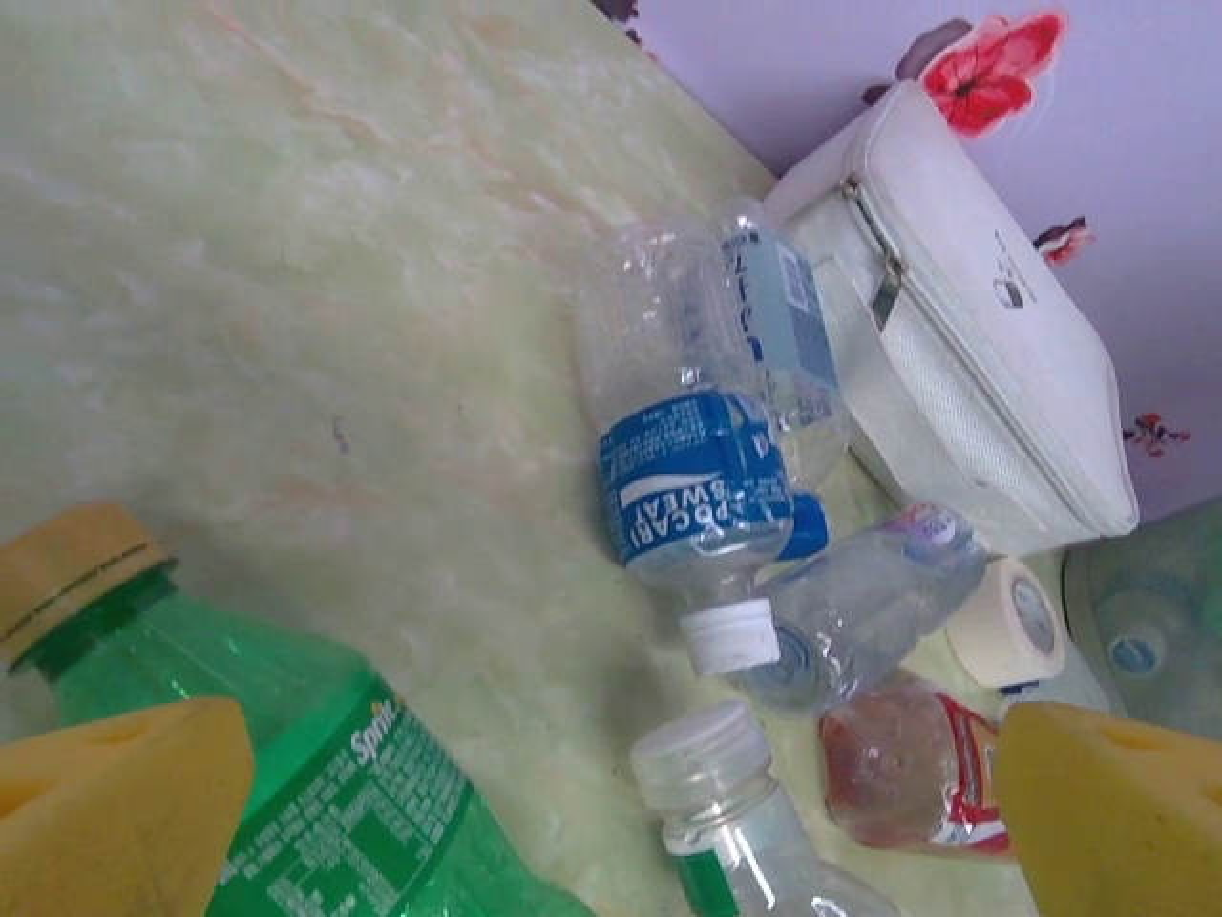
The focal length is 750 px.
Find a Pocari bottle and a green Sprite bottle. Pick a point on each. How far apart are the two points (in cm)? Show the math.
Pocari bottle: at (697, 505), depth ~ 23.8 cm
Green Sprite bottle: at (363, 822), depth ~ 12.9 cm
Offset across the image ~ 8.5 cm
Depth offset = 23.8 - 12.9 = 10.9 cm
Straight-line distance = sqrt(offset across the image**2 + depth offset**2) = sqrt(8.5**2 + 10.9**2) = 13.8 cm
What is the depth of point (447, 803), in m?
0.144
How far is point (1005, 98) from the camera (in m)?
0.489
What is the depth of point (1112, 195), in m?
0.530
